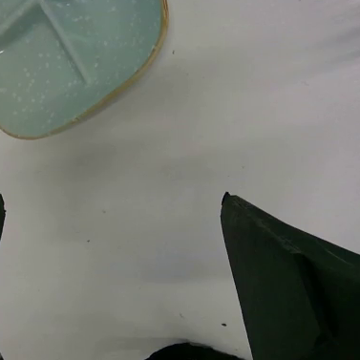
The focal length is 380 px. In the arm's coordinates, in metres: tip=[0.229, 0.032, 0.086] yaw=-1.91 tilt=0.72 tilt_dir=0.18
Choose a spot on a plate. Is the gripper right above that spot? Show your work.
Plate: at (34, 17)
Where the gripper would land: (172, 153)
Gap right in the image ≈ -0.088 m
Gap up in the image ≈ 0.080 m
Image right, in the arm's axes = (cos(yaw), sin(yaw)) = (cos(-1.91), sin(-1.91)) = (-0.333, -0.943)
Image up, in the arm's axes = (-sin(yaw), cos(yaw)) = (0.943, -0.333)
Move = gap right · image right + gap up · image up = -0.088 · (-0.333, -0.943) + 0.080 · (0.943, -0.333) = (0.105, 0.056) m
Goal = tip + move = (0.229, 0.032) + (0.105, 0.056) = (0.334, 0.088) m
Length of the move = √(0.105² + 0.056²) = 0.119 m
Lined up (within 0.02 m)? 0.119 ≥ 0.02, so no
